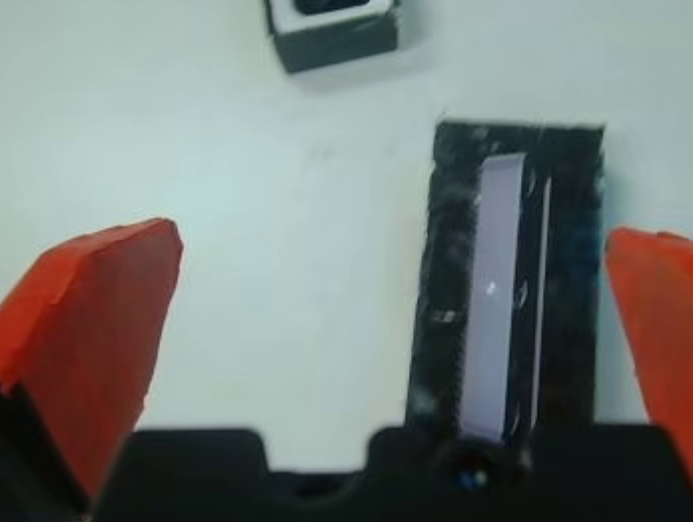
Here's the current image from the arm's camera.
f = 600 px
the spot at (200, 209)–the spot at (182, 317) distance (inches) = 1.6
measured distance the spot at (312, 451) to the spot at (630, 189) (inches) = 5.5
the spot at (200, 209) z distance from camera (inches) = 9.1
the spot at (312, 451) distance from viewpoint (inches) = 7.8
